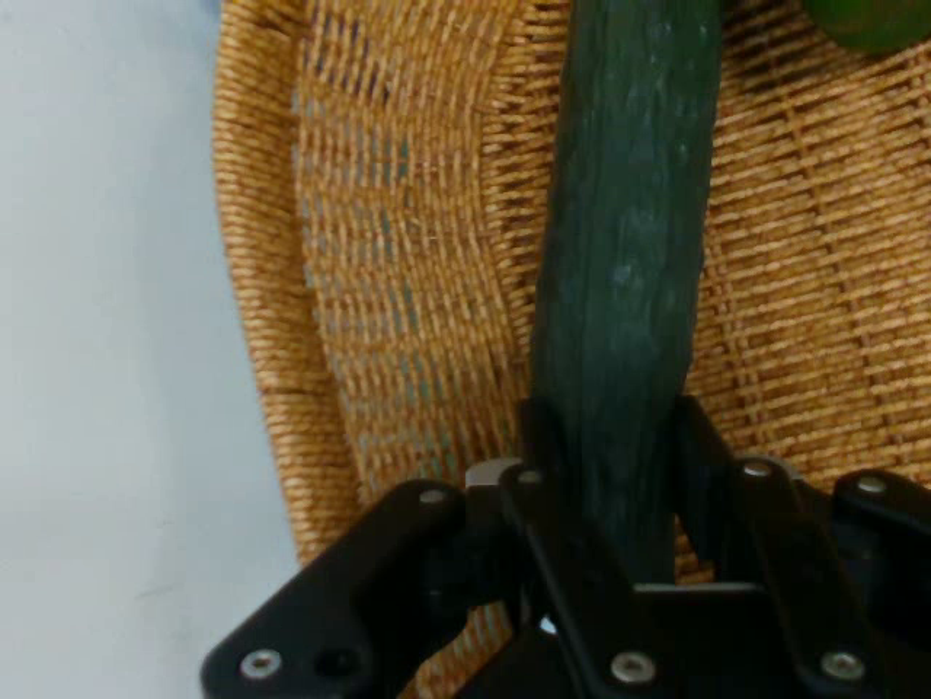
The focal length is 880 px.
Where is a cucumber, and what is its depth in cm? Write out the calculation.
Location: (642, 72)
Opposite edges: (539, 278), (695, 292)
Span in pixels = √((695 − 539)² + (292 − 278)²) = 157 px
Actual span ≈ 3.4 cm
Distance from the camera = focal length × actual span ÷ span in pixels = 880 × 3.4 ÷ 157 = 19.1 cm
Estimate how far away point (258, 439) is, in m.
0.365
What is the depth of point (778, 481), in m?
0.143
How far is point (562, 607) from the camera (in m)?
0.105
